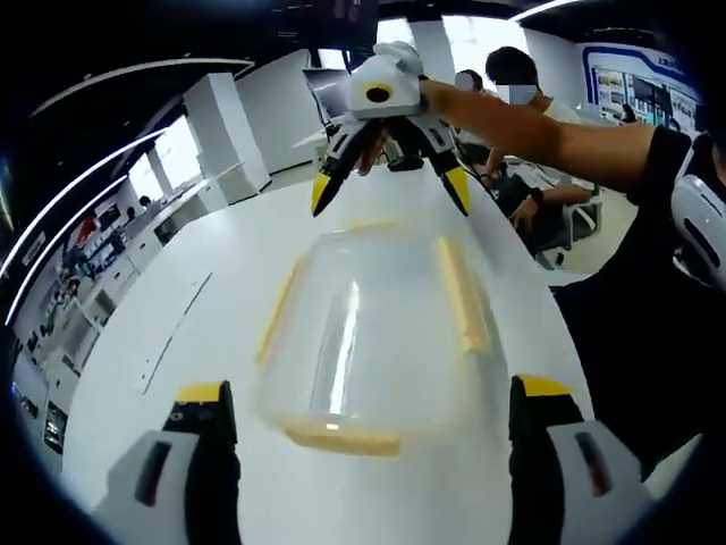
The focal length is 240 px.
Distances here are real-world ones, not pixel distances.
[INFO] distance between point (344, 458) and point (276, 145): 5240 mm
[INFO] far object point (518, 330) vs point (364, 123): point (364, 123)
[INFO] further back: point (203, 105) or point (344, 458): point (203, 105)
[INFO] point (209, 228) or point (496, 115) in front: point (496, 115)
